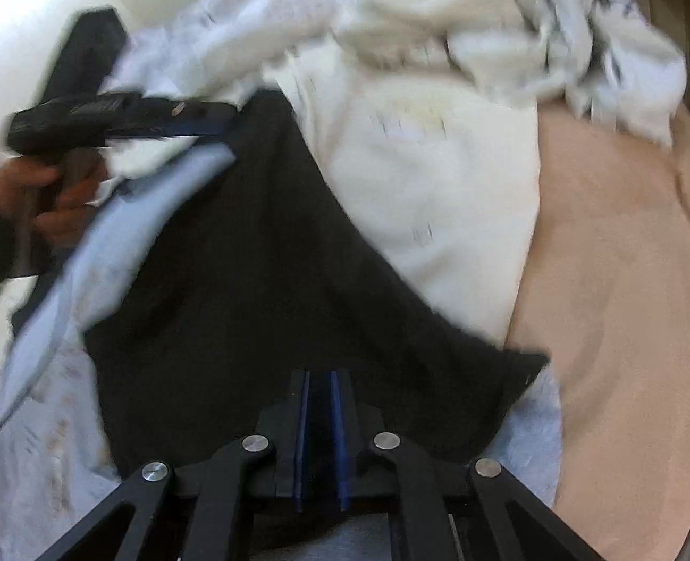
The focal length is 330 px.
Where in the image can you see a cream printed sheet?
(449,193)

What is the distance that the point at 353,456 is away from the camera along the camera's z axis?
0.071 m

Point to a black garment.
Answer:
(263,283)

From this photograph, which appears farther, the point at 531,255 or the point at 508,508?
the point at 531,255

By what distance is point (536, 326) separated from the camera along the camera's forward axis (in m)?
0.108

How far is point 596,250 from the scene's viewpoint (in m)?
0.109

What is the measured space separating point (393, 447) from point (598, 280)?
10.5cm

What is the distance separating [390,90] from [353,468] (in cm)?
23.2

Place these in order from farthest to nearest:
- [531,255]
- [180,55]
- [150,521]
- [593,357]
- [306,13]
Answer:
[180,55] → [306,13] → [531,255] → [593,357] → [150,521]

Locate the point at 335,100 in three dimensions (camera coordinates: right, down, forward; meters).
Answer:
(-0.005, -0.142, 0.231)

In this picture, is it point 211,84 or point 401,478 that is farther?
point 211,84

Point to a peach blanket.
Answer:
(636,310)

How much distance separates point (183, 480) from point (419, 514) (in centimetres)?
5.4

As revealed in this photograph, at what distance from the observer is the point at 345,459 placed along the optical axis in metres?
0.070

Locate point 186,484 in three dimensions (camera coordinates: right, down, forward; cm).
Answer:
(-3.6, 4.8, 5.9)

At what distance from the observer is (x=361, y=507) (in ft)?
0.199

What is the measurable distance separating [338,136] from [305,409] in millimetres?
176

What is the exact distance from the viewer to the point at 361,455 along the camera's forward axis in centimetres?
7.1

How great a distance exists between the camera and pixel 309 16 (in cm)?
37.8

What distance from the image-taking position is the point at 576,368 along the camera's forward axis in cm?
9.3
